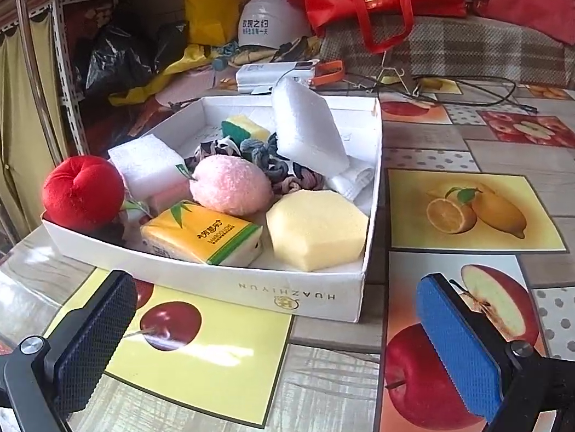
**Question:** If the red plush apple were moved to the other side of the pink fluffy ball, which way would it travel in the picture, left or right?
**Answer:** right

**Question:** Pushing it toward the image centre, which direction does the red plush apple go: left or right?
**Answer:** right

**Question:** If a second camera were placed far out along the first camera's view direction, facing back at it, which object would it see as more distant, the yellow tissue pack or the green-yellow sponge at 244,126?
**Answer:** the yellow tissue pack

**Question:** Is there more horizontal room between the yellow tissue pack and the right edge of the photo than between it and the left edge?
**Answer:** yes

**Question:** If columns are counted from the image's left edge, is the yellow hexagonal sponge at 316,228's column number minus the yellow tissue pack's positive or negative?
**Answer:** positive

